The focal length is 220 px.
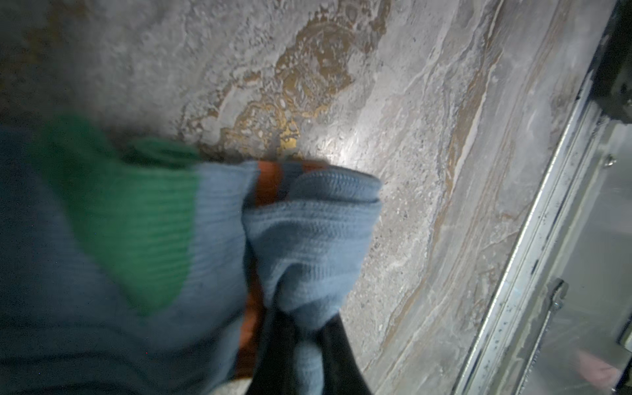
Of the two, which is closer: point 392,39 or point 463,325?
point 392,39

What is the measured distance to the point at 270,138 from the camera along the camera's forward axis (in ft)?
0.27

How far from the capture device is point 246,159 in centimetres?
8.2

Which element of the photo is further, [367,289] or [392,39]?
[367,289]

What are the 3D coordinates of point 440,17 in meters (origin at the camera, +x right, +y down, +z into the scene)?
(0.058, -0.070, 0.099)

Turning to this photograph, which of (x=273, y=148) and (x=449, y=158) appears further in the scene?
(x=449, y=158)

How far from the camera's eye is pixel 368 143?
0.10 meters

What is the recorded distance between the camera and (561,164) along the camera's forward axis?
0.548ft

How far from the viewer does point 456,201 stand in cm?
13.3

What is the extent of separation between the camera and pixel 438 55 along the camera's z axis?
103 millimetres

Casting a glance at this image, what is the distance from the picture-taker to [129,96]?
65 mm

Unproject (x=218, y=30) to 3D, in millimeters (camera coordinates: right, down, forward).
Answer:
(-29, -46, 70)

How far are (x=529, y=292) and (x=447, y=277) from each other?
0.380ft

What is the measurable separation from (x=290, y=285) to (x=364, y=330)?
85 millimetres

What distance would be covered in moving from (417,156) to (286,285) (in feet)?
0.29

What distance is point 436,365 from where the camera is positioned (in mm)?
170

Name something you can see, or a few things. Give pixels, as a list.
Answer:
- blue sock [307, 232]

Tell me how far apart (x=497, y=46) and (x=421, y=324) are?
16.0 centimetres
